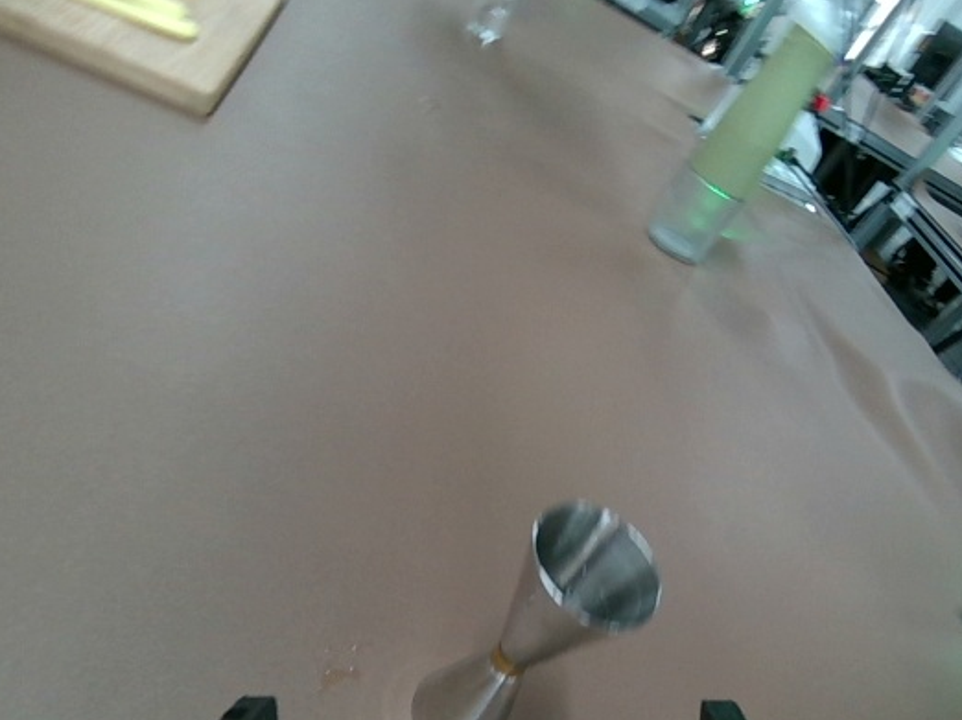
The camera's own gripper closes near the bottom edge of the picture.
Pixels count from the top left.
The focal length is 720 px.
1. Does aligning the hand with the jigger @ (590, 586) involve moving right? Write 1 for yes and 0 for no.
1
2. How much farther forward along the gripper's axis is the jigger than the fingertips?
7.8cm
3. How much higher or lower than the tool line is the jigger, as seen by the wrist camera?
up 0.7cm
